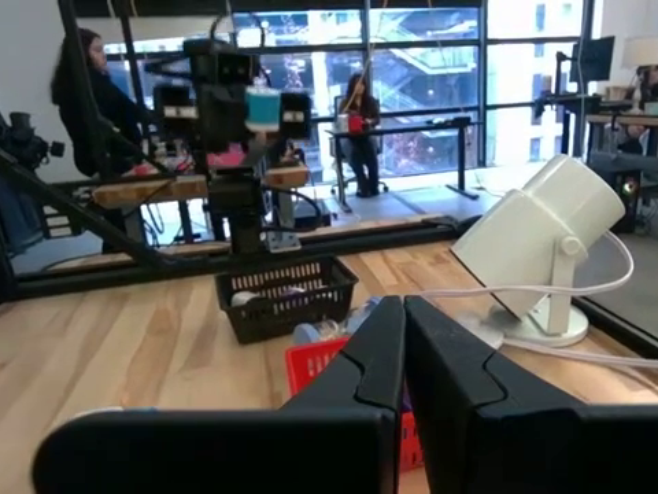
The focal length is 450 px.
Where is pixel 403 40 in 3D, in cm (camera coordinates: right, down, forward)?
(75.6, -206.4, 437.7)

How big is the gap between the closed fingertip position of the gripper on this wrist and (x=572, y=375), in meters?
0.36

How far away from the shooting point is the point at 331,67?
14.381 ft

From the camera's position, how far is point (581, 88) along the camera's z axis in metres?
3.29

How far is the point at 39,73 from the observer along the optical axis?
342.9 cm

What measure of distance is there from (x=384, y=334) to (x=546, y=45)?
5.44m

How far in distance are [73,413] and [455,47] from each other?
4.82m

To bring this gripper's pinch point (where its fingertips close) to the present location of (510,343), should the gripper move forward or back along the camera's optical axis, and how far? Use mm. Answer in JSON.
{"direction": "forward", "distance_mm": 329}

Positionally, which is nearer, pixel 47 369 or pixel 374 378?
pixel 374 378

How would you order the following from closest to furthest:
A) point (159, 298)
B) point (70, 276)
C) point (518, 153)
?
point (159, 298) → point (70, 276) → point (518, 153)

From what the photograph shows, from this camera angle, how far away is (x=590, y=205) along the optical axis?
0.41 m

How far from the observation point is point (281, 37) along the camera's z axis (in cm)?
428.4

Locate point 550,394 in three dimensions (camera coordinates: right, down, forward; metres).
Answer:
(0.031, 0.020, 0.059)

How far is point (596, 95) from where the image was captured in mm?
3296

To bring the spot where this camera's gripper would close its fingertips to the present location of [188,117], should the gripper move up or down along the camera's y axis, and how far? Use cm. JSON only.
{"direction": "up", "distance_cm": 16.5}

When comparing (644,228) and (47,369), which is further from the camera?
(644,228)

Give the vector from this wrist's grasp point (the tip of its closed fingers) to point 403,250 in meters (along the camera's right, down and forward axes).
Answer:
(0.110, -0.012, 0.649)

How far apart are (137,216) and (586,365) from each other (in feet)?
5.37

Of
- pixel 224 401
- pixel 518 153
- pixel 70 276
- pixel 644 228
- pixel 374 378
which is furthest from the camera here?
pixel 518 153

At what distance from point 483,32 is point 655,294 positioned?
3.27m

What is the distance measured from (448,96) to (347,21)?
4.148ft

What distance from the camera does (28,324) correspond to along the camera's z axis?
61.1 centimetres

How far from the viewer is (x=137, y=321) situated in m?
0.59

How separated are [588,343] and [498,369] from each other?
0.44 metres

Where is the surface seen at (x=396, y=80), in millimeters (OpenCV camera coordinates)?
(698, -1690, 4458)

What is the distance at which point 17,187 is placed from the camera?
657mm

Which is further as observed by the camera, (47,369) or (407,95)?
(407,95)
